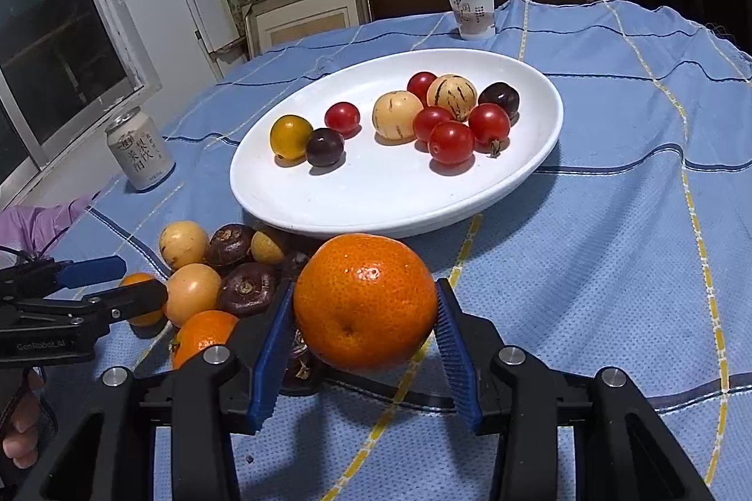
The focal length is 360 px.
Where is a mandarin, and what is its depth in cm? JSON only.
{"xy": [364, 307], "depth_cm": 9.9}
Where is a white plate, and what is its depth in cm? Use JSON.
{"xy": [364, 197], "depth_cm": 23.8}
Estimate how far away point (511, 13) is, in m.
0.497
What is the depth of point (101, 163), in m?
1.089
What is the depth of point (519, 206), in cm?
20.3
